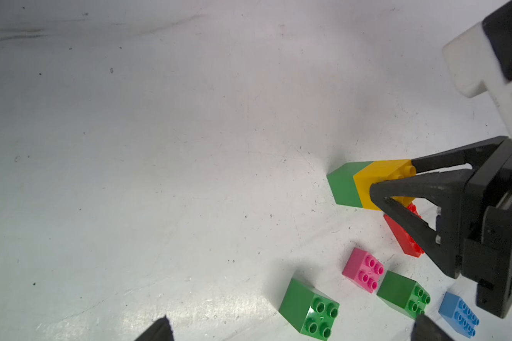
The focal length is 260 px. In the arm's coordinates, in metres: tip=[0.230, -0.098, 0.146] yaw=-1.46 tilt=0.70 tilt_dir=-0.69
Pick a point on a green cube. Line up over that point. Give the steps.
Green cube: at (308, 308)
Spot straight below the gripper: (197, 246)
Offset right in the image ≈ 0.081 m
Offset up in the image ≈ -0.050 m
Image right, in the arm's axes = (cos(yaw), sin(yaw)) = (cos(-1.46), sin(-1.46)) = (0.111, -0.994)
Image up, in the arm's axes = (-sin(yaw), cos(yaw)) = (0.994, 0.111)
Move = offset right × image right + offset up × image up = 0.081 × (0.111, -0.994) + (-0.050) × (0.994, 0.111) = (-0.041, -0.086) m
New position = tip + move = (0.230, -0.098) + (-0.041, -0.086) = (0.189, -0.184) m
Distance to move = √((-0.041)² + (-0.086)²) = 0.095 m
Lined up already (within 0.02 m)? 0.095 ≥ 0.02, so no
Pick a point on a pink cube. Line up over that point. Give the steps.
Pink cube: at (365, 269)
Spot straight below the gripper: (197, 246)
Offset right in the image ≈ 0.166 m
Offset up in the image ≈ -0.039 m
Image right, in the arm's axes = (cos(yaw), sin(yaw)) = (cos(-1.46), sin(-1.46)) = (0.111, -0.994)
Image up, in the arm's axes = (-sin(yaw), cos(yaw)) = (0.994, 0.111)
Move = offset right × image right + offset up × image up = 0.166 × (0.111, -0.994) + (-0.039) × (0.994, 0.111) = (-0.020, -0.169) m
New position = tip + move = (0.230, -0.098) + (-0.020, -0.169) = (0.210, -0.267) m
Distance to move = √((-0.020)² + (-0.169)²) = 0.170 m
Lined up already (within 0.02 m)? 0.170 ≥ 0.02, so no
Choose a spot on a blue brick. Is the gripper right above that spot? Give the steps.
Blue brick: at (455, 311)
Spot straight below the gripper: (197, 246)
Offset right in the image ≈ 0.337 m
Offset up in the image ≈ -0.120 m
Image right, in the arm's axes = (cos(yaw), sin(yaw)) = (cos(-1.46), sin(-1.46)) = (0.111, -0.994)
Image up, in the arm's axes = (-sin(yaw), cos(yaw)) = (0.994, 0.111)
Move = offset right × image right + offset up × image up = 0.337 × (0.111, -0.994) + (-0.120) × (0.994, 0.111) = (-0.082, -0.348) m
New position = tip + move = (0.230, -0.098) + (-0.082, -0.348) = (0.148, -0.446) m
Distance to move = √((-0.082)² + (-0.348)²) = 0.358 m
Lined up (within 0.02 m)? 0.358 ≥ 0.02, so no
